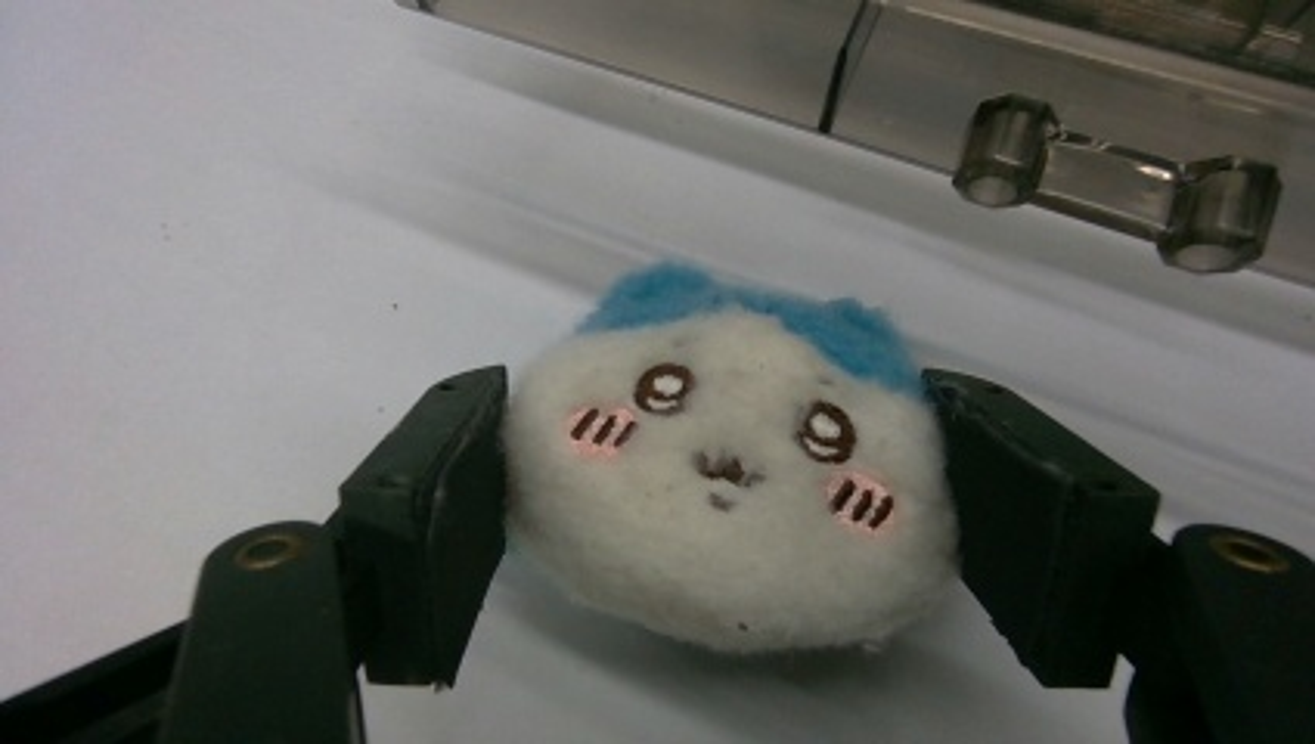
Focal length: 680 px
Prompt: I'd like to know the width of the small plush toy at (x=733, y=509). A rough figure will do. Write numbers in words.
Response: five centimetres

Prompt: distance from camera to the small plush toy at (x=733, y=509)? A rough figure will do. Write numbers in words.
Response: seven centimetres

